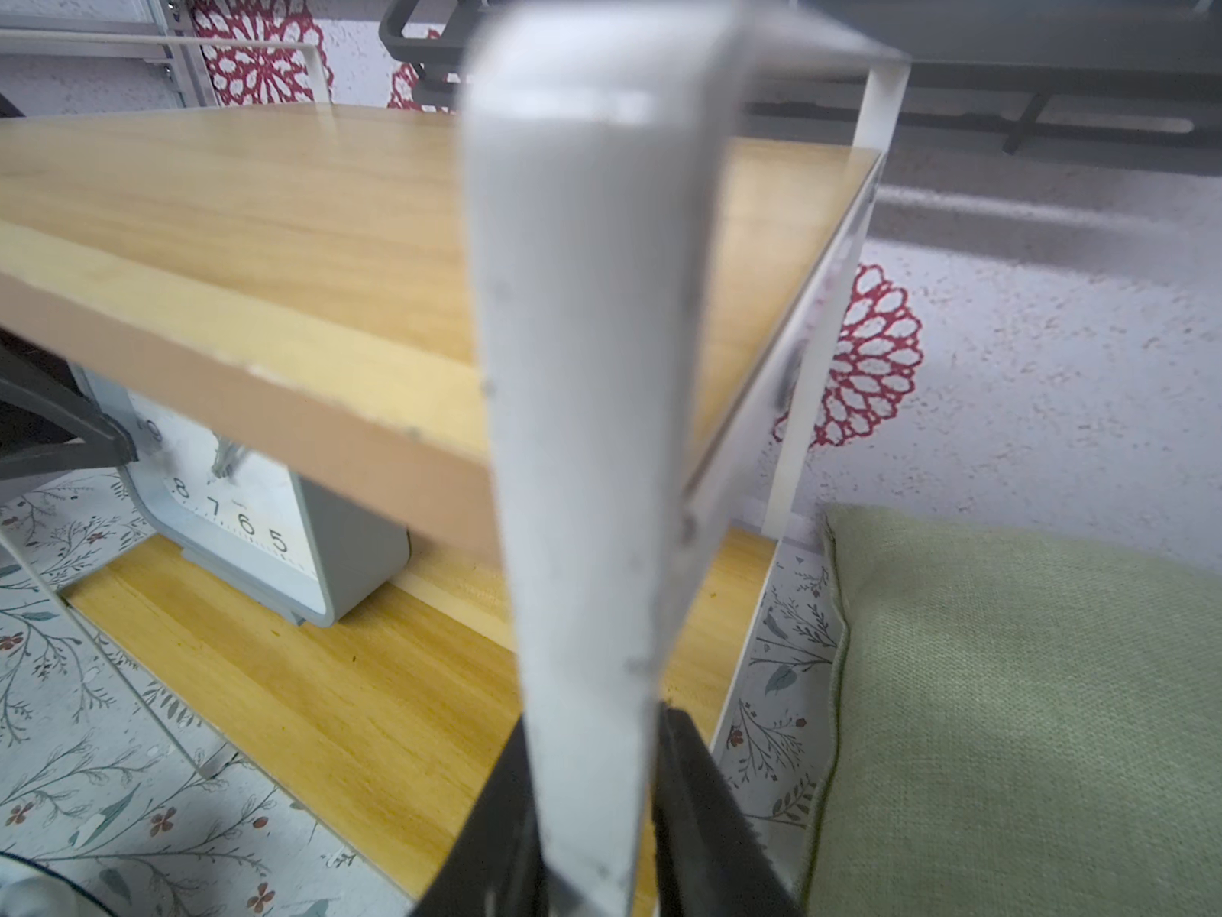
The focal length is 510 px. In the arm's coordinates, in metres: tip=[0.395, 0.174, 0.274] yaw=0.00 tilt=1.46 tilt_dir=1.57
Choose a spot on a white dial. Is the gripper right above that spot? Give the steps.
White dial: at (229, 485)
Where the gripper would land: below the image
Error right in the image ≈ -0.167 m
Error up in the image ≈ 0.129 m
Image right, in the arm's axes = (cos(yaw), sin(yaw)) = (cos(0.00), sin(0.00)) = (1.000, 0.000)
Image up, in the arm's axes = (-sin(yaw), cos(yaw)) = (0.000, 1.000)
Move = error right · image right + error up · image up = -0.167 · (1.000, 0.000) + 0.129 · (0.000, 1.000) = (-0.167, 0.129) m
Target = tip + move = (0.395, 0.174) + (-0.167, 0.129) = (0.228, 0.303) m
Length of the move = √((-0.167)² + 0.129²) = 0.211 m
Lined up (within 0.02 m)? 0.211 ≥ 0.02, so no
